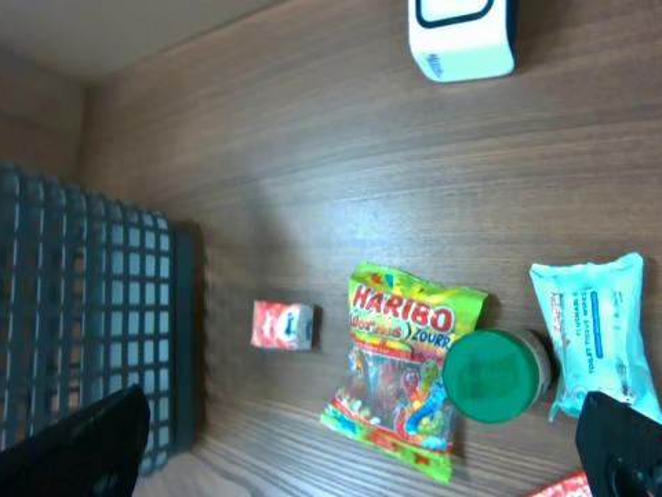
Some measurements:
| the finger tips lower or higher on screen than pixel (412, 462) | higher |
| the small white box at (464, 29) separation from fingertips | 0.379 m |
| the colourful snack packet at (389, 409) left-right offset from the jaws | right: 0.023 m |
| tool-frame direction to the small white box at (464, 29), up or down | up |
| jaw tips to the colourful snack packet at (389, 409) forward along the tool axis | 0.243 m |
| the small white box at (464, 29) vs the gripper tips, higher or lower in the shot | higher |
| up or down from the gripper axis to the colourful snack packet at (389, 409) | down |
